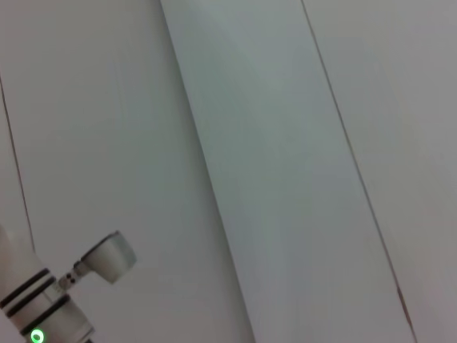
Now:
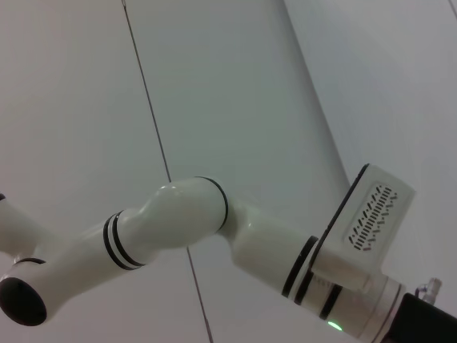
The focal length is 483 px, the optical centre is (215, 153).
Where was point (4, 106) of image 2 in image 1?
out of view
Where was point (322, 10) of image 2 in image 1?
[193, 14]
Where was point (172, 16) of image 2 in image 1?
[34, 1]
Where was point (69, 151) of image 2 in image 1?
out of view
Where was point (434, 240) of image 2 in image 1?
[283, 248]
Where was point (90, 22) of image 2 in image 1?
out of view
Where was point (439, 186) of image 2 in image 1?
[290, 196]
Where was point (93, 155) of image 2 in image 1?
out of view
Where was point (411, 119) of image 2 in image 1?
[269, 131]
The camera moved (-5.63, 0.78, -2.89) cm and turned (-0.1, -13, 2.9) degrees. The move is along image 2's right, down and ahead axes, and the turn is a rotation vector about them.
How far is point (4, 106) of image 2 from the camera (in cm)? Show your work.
Match in image 1: out of view, so can't triangulate
Estimated depth ≈ 99.0 cm
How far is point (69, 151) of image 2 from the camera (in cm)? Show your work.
Match in image 1: out of view, so can't triangulate
Estimated depth ≈ 98.7 cm
